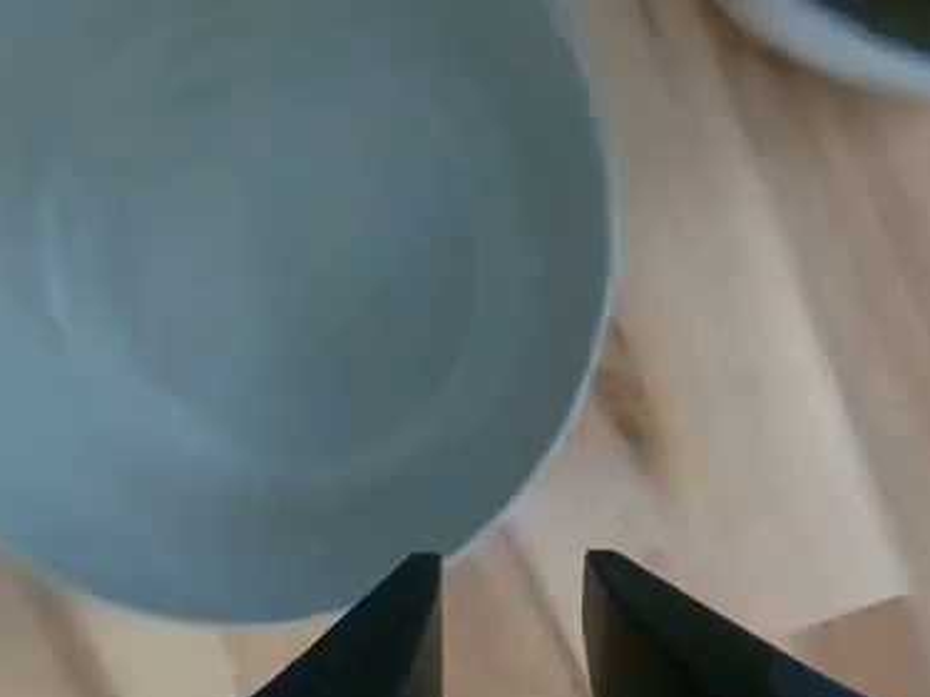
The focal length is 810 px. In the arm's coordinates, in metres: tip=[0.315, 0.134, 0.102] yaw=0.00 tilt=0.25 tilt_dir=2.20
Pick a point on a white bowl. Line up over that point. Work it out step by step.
White bowl: pixel (217, 235)
Going straight down, the gripper lands at: (539, 480)
Error right in the image ≈ -0.088 m
Error up in the image ≈ 0.057 m
Image right, in the arm's axes = (cos(yaw), sin(yaw)) = (cos(0.00), sin(0.00)) = (1.000, 0.000)
Image up, in the arm's axes = (-sin(yaw), cos(yaw)) = (0.000, 1.000)
Move = error right · image right + error up · image up = -0.088 · (1.000, 0.000) + 0.057 · (0.000, 1.000) = (-0.088, 0.057) m
Goal = tip + move = (0.315, 0.134) + (-0.088, 0.057) = (0.227, 0.191) m
Distance to move = √((-0.088)² + 0.057²) = 0.105 m
Lined up before moving (within 0.02 m)? 0.105 ≥ 0.02, so no
